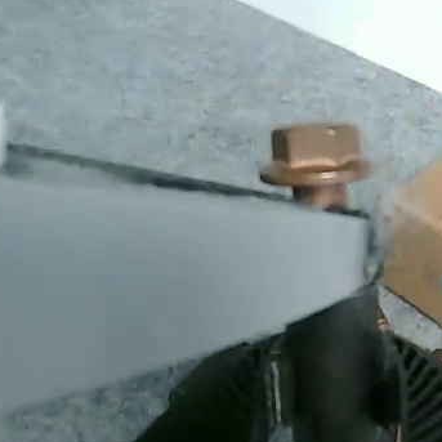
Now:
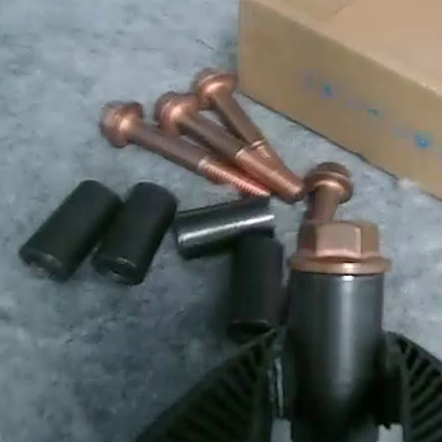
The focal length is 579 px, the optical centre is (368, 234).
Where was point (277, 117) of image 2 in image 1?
[394, 298]
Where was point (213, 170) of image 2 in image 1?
hidden
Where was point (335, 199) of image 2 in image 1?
out of view
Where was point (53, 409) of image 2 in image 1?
out of view
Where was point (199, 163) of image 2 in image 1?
hidden
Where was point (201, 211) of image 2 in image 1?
hidden
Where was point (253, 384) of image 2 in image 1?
on the gripper
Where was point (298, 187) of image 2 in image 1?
hidden
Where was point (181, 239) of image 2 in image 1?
hidden
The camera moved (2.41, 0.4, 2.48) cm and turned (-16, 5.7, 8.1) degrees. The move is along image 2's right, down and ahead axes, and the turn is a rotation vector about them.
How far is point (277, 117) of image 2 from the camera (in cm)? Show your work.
In image 1: (394, 298)
Lens distortion: small
Corrected for the turn = (394, 298) rotated by (16, -5.7, -8.1) degrees = (333, 135)
Shift in x = 333 − 277 = 56 px
Pixels from centre = 333 − 368 = -35 px
Depth = (focal length × move right − pixels from centre × move ahead) / shift = (579 × 2.41 − (-35) × 2.48) / 56 = (1395.39 − (-86.8)) / 56 = 1482.19 / 56 = 26.5 cm
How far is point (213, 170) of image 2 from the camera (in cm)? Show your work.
In image 1: hidden, so can't triangulate
Depth ≈ 23.1 cm
